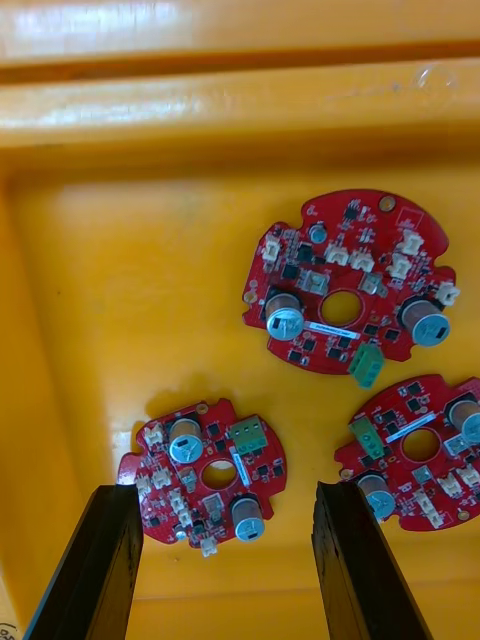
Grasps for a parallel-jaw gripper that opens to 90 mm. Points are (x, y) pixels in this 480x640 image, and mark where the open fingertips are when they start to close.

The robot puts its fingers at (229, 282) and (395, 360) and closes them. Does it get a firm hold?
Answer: Yes

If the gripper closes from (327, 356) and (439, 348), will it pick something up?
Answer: Yes

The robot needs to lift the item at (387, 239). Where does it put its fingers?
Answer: [[283, 344], [361, 163]]

